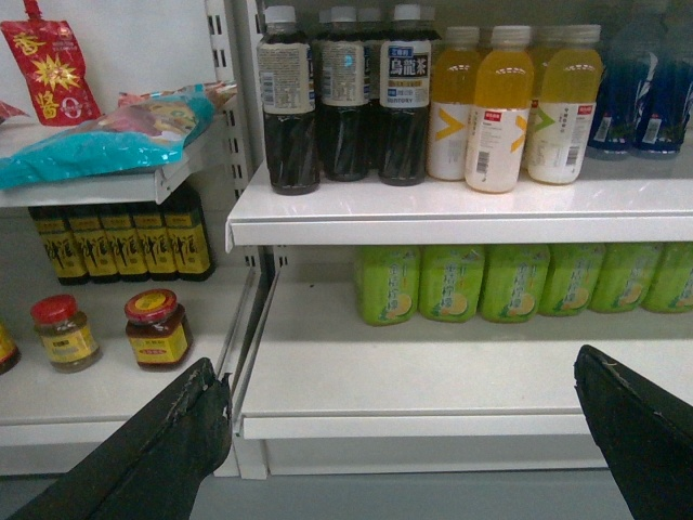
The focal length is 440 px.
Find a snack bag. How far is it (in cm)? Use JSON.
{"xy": [47, 53], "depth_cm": 67.1}
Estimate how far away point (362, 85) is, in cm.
54.9
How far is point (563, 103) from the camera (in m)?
0.523
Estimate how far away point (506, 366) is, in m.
0.655
